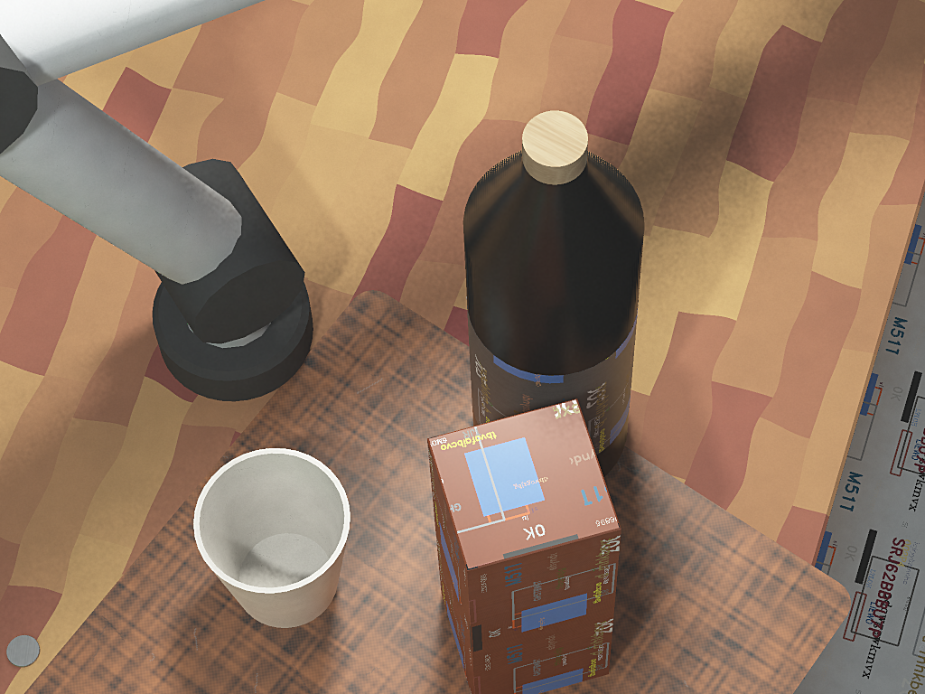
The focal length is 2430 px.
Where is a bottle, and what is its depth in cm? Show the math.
Location: (554, 283)
Edges: (466, 284), (638, 298)
Apparent size = sqrt((638 - 466)^2 + (298 - 284)^2) = 173 px
True size: about 8.6 cm
Depth = focal length * true size / apparent size = 2430 * 8.6 / 173 = 120.8 cm
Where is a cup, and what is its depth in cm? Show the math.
Location: (275, 534)
Edges: (225, 464), (334, 596)
Apparent size = sqrt((334 - 225)^2 + (596 - 464)^2) = 171 px
True size: about 9.6 cm
Depth = focal length * true size / apparent size = 2430 * 9.6 / 171 = 136.4 cm
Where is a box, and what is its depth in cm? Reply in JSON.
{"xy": [526, 550], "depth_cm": 112.9}
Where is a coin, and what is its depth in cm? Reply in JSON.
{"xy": [23, 651], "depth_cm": 132.9}
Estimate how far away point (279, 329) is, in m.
1.377
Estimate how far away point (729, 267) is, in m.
1.428
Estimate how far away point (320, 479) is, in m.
1.292
